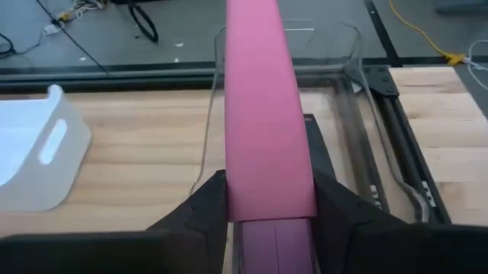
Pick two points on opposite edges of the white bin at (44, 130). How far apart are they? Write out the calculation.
Real span ≈ 14.3 cm
Opposite edges: (45, 99), (45, 209)
Span in the image = 209 - 99 = 110 px
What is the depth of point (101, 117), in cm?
37.9
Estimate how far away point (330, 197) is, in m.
0.077
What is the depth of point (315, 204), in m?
0.085
